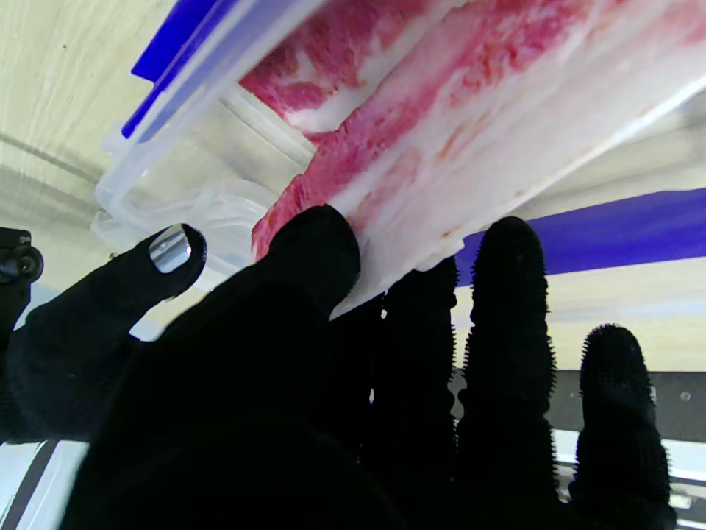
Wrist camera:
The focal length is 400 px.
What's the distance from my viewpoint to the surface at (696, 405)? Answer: 14.7 inches
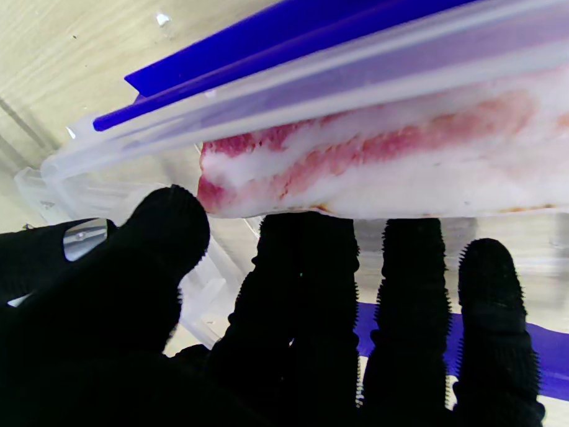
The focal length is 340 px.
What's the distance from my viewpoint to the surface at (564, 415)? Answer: 8.6 inches
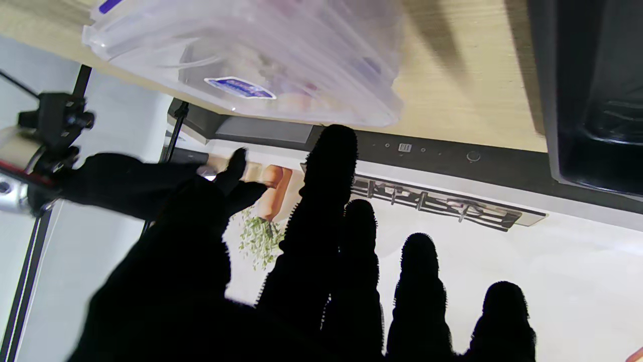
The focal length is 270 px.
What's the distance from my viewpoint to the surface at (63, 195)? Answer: 9.8 inches
